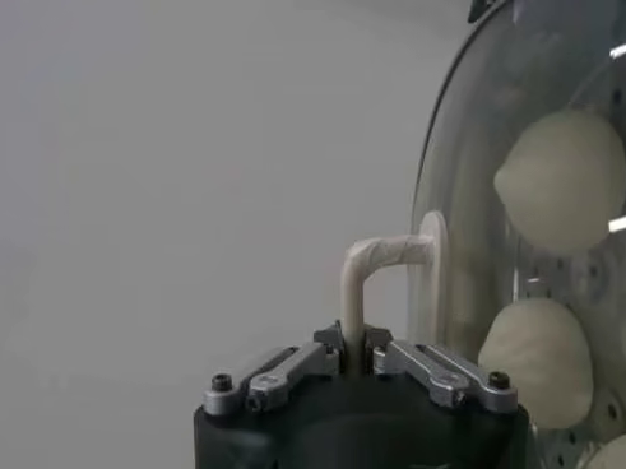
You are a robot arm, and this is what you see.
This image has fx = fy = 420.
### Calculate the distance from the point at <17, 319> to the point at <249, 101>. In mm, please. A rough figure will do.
445

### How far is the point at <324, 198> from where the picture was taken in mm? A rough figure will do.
603

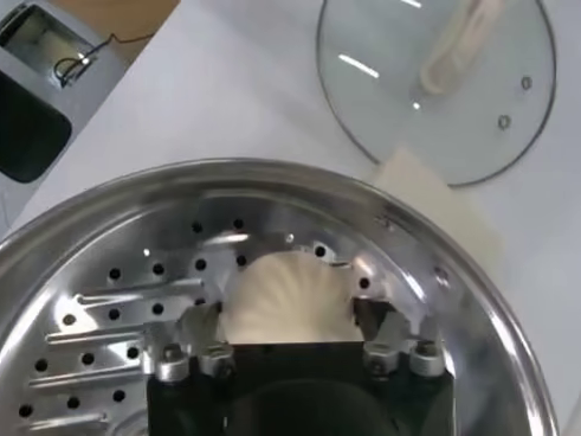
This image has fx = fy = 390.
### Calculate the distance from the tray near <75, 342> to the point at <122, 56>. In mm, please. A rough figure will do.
929

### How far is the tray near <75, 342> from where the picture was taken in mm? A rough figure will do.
241

